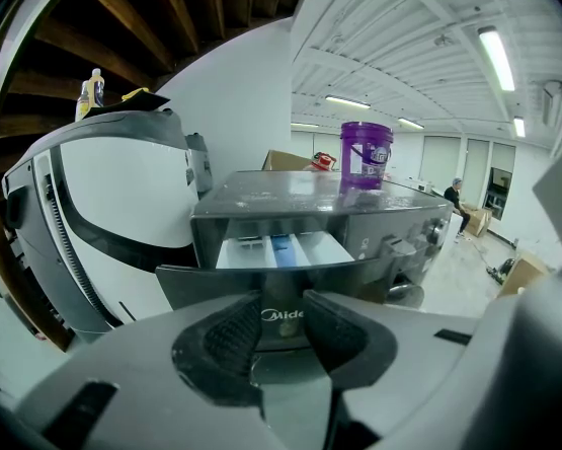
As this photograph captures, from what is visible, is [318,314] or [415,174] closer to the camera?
[318,314]

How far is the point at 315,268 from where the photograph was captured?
0.350 feet

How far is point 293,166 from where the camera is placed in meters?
1.17

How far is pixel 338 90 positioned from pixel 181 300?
14.906 feet

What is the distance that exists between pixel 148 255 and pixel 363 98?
16.324ft

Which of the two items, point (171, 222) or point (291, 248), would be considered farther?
point (171, 222)

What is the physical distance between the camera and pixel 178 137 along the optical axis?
0.42m

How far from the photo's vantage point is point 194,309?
0.240 feet

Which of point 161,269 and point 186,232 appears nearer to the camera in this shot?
point 161,269

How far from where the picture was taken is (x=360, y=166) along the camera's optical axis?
405 millimetres

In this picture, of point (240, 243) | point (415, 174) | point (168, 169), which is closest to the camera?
point (240, 243)

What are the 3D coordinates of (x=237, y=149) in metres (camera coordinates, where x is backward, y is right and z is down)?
(-1.359, -0.427, -0.734)

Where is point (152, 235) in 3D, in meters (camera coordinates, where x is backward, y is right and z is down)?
(-0.324, -0.328, 0.031)

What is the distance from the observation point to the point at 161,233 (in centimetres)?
34.4

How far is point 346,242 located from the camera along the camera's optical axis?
21.3 centimetres

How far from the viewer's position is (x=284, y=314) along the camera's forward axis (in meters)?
0.12

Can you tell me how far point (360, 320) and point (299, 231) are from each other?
14.3 centimetres

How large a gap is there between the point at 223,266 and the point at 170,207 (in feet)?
1.05

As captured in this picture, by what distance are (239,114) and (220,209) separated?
1526mm

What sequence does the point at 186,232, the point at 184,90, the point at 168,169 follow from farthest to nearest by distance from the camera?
the point at 184,90 > the point at 186,232 > the point at 168,169

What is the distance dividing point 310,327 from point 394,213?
0.724 feet

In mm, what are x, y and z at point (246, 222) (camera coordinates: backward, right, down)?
(-187, -43, -3)

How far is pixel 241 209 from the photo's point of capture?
7.84 inches
